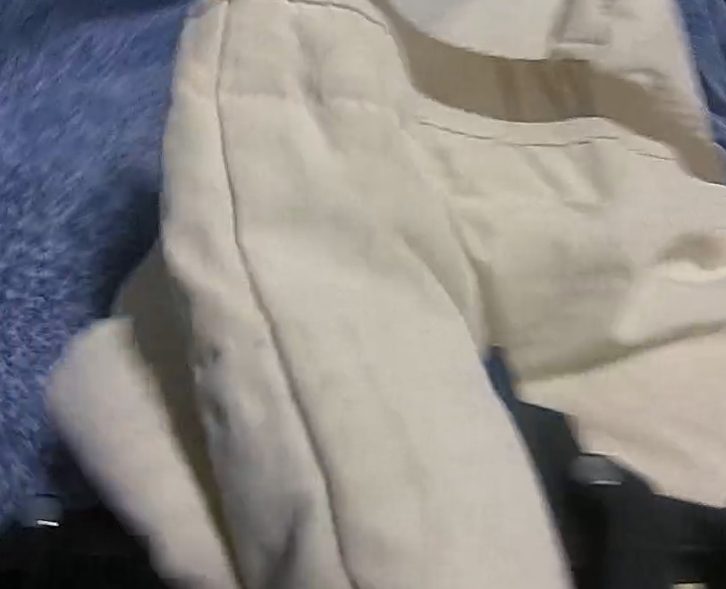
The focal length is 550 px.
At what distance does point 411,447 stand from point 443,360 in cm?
1.6

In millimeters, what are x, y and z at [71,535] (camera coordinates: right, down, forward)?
(-44, 37, 69)

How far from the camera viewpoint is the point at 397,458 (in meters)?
0.069

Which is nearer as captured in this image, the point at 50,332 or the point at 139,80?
the point at 50,332

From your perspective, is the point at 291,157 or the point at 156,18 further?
the point at 156,18

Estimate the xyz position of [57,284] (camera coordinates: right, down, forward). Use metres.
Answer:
(-0.071, -0.001, 0.114)

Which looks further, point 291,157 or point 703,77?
point 703,77

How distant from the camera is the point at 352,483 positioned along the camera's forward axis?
0.218 ft

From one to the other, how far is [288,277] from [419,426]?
2.8 cm

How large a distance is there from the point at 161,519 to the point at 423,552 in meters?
0.039

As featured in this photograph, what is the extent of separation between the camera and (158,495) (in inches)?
3.00

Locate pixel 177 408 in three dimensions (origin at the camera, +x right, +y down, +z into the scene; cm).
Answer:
(-3.1, 1.9, 8.6)

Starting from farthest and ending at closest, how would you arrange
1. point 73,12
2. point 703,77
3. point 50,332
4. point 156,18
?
point 703,77 > point 156,18 > point 73,12 > point 50,332

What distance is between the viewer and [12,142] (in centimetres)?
11.5

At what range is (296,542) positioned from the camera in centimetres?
6.6

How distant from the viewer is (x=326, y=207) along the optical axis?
0.283 feet

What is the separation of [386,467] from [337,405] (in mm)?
10

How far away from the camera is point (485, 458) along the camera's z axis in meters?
0.073

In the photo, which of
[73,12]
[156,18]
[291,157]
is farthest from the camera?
[156,18]

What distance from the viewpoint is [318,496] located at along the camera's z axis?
0.218 ft

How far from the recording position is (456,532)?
65mm
